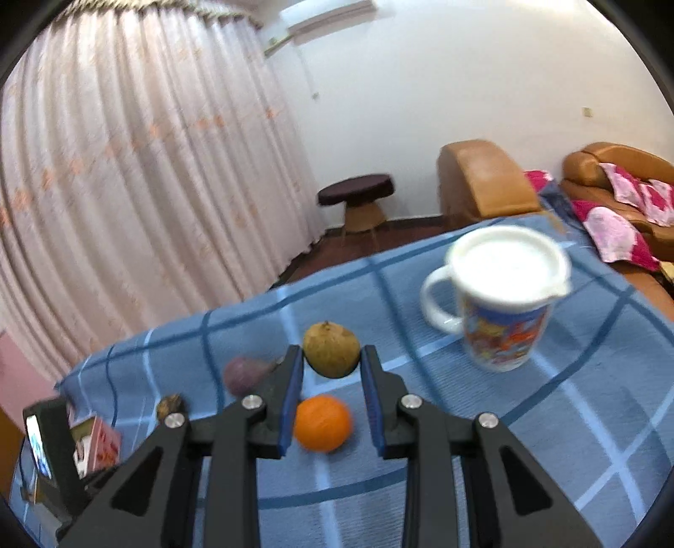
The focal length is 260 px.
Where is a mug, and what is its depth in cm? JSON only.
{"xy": [504, 304], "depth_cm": 13.3}
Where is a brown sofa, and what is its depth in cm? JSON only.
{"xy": [485, 181], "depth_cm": 83.6}
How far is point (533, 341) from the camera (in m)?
0.15
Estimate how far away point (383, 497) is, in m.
0.13
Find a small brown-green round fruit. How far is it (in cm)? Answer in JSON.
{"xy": [331, 348], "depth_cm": 11.4}
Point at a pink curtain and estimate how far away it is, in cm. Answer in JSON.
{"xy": [148, 169], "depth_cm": 95.6}
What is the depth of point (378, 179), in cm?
178.8
